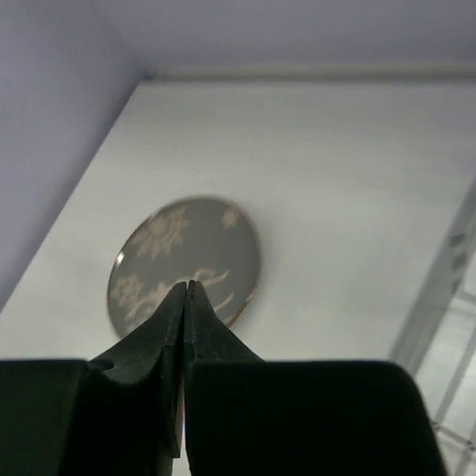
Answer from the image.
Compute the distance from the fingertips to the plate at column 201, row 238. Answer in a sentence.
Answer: The distance from the fingertips to the plate is 36.1cm.
